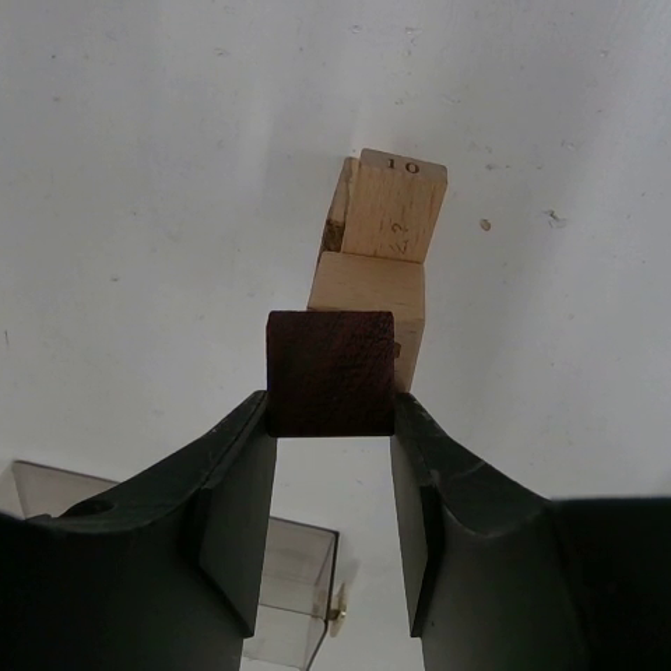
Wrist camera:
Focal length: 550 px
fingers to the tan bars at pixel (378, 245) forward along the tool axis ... 3.7 cm
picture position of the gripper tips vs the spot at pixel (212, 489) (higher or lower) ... higher
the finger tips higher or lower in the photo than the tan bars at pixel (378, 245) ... lower
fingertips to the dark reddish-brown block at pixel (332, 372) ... 2.7 cm
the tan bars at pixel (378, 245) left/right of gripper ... right
